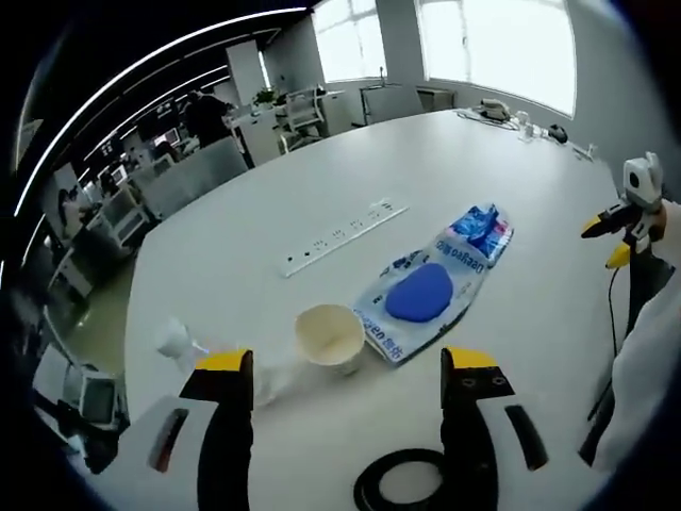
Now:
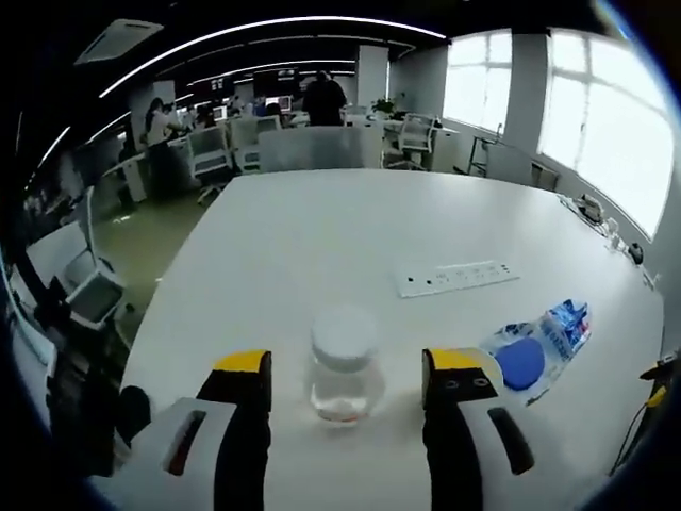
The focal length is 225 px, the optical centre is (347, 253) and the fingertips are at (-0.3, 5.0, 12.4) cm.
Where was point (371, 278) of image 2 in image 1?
[258, 272]
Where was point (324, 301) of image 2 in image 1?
[228, 309]
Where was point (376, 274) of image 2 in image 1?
[261, 267]
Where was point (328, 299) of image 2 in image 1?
[230, 306]
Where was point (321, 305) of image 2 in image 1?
[227, 312]
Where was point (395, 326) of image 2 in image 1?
[282, 306]
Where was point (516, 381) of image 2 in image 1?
[419, 314]
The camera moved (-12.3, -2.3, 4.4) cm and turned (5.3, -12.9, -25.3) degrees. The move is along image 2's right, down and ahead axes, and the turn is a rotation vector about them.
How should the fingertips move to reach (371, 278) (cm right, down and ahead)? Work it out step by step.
Same point in image 1: (258, 272)
Lens distortion: too large to triangulate
Depth ~ 36.6 cm
Right of the camera = (x - centre x) * depth / focal length = (371 - 347) * 36.6 / 225 = 3.9 cm
Down from the camera = (y - centre y) * depth / focal length = (278 - 253) * 36.6 / 225 = 4.1 cm
Offset = (right, down, depth) - fingertips = (3.9, 4.1, 36.6) - (-0.3, 5.0, 12.4) = (4.2, -0.9, 24.2) cm
Between the fingers? no
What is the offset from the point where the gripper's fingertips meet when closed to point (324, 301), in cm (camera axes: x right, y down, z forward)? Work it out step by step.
Same point in image 1: (228, 309)
Lens distortion: too large to triangulate
Depth ~ 32.6 cm
Right of the camera ~ -3.5 cm
Down from the camera ~ 7.1 cm
Offset = (right, down, depth) - fingertips = (-3.5, 7.1, 32.6) - (-0.3, 5.0, 12.4) = (-3.2, 2.1, 20.2) cm
Between the fingers? no
